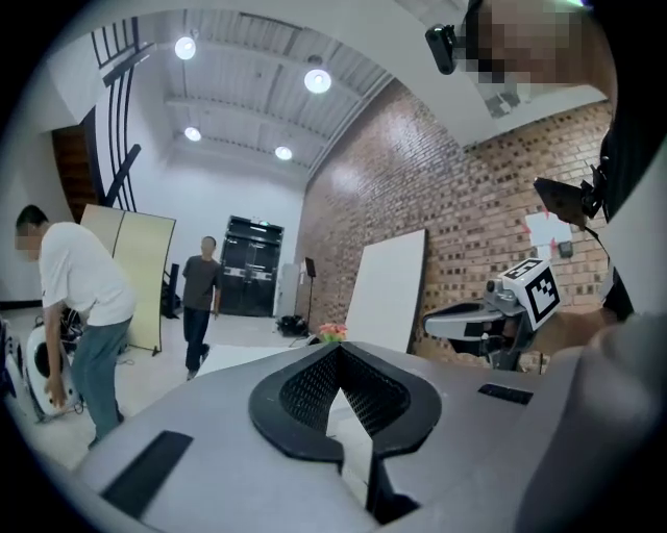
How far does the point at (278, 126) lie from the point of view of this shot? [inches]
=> ~149.4 in
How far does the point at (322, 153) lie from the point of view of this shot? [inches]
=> ~184.8 in
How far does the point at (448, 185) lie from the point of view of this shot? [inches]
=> ~47.8 in
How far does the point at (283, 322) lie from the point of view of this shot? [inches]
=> ~139.8 in
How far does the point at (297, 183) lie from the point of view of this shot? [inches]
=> ~238.1 in
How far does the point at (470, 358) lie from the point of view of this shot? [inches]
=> ~33.6 in
